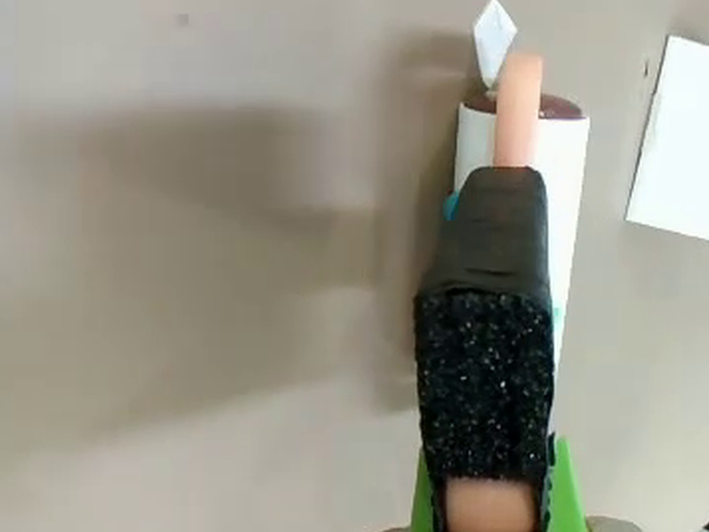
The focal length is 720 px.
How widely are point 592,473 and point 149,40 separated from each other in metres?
0.39

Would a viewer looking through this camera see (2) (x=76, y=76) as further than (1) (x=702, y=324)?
No

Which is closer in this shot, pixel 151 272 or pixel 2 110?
pixel 2 110

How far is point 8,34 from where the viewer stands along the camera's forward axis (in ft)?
0.45

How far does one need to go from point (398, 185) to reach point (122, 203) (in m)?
0.10

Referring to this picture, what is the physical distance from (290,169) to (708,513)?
2.645 ft

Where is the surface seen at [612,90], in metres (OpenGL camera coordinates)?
(0.118, 0.084, -0.314)

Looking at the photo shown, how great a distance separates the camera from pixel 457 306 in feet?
0.31

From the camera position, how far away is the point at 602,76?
0.999 feet

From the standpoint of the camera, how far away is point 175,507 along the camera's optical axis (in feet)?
0.66

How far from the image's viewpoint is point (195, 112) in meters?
0.17

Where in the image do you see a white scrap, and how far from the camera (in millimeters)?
(495, 30), 244 millimeters

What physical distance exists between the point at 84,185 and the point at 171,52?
1.47 inches

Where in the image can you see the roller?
(519,161)

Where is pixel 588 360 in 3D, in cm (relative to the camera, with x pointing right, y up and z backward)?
(12.8, -5.2, -37.5)

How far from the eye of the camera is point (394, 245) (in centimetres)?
24.0

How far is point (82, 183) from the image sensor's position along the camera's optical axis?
6.26 inches

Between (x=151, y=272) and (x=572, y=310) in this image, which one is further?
(x=572, y=310)

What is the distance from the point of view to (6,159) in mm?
144
